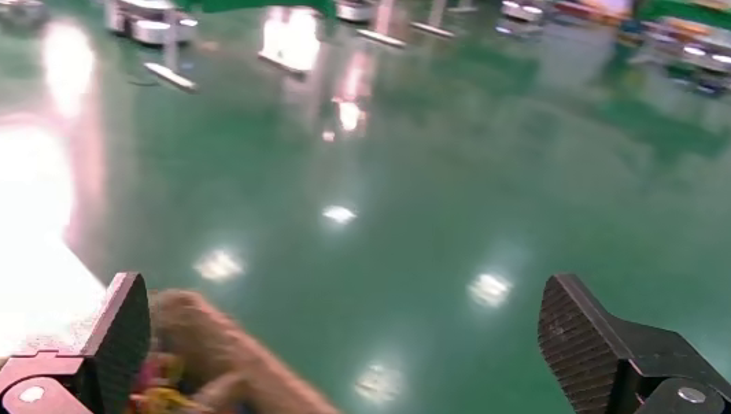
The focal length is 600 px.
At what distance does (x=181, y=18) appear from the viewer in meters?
4.12

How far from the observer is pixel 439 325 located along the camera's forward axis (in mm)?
1991

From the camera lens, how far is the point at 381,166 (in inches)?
118.59

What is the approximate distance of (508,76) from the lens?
471.2 centimetres

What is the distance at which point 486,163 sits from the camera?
3.22 meters

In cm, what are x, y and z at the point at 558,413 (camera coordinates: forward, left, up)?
(172.6, -54.7, -59.1)

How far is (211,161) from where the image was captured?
9.191 ft

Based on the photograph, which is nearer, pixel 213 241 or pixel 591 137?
pixel 213 241

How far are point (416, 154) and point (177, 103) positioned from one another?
1387mm

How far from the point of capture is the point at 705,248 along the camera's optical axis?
9.196 ft

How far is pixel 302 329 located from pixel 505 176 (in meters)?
1.63

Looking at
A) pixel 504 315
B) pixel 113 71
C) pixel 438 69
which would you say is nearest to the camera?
pixel 504 315

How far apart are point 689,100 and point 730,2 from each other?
1517 millimetres

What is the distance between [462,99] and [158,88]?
6.421 ft

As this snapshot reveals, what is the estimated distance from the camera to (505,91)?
438.5 cm

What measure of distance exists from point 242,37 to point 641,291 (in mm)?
3528

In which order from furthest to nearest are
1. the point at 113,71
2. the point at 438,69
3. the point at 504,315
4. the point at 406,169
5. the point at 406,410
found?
the point at 438,69 → the point at 113,71 → the point at 406,169 → the point at 504,315 → the point at 406,410

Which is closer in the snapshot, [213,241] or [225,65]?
[213,241]

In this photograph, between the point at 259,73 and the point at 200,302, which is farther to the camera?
the point at 259,73

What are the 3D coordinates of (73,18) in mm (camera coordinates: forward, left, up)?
(4709, 2360, 1522)

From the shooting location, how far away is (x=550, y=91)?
452.5 centimetres

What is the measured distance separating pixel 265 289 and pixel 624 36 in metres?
5.35

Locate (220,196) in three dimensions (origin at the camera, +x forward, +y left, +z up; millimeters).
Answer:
(2519, 626, 43)
